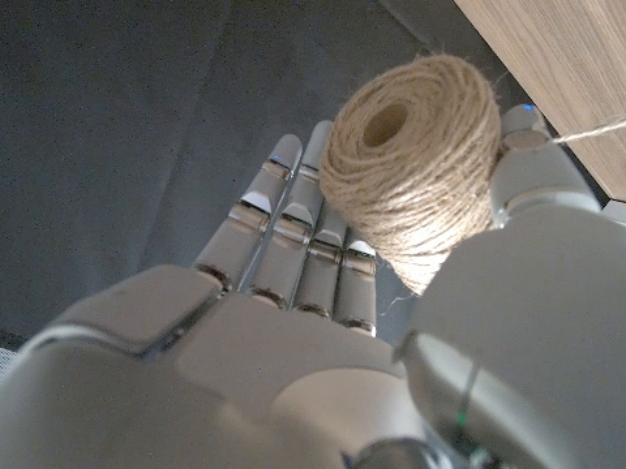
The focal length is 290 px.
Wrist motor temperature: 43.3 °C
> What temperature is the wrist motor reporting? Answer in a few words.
43.3 °C
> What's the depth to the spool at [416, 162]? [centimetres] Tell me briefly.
Maybe 8.9cm.
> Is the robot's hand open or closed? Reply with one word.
Open
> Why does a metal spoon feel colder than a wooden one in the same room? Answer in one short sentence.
Metal conducts heat away from your hand faster than wood does.
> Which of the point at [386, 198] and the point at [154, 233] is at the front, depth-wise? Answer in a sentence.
The closer one is the point at [386, 198].
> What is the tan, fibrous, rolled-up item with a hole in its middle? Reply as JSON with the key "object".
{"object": "ball of twine"}
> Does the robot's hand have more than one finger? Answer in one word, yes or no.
Yes
